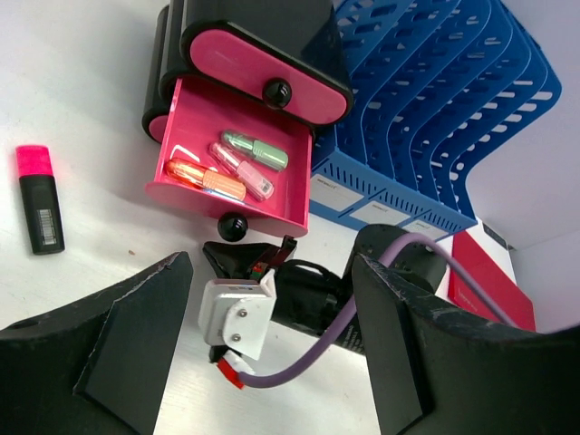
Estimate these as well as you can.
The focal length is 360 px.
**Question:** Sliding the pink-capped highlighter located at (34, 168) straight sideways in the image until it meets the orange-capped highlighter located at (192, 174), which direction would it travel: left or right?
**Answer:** right

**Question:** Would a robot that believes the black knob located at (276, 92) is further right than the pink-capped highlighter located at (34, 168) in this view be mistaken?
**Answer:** no

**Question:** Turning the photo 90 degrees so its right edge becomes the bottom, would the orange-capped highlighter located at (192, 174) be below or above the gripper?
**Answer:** above

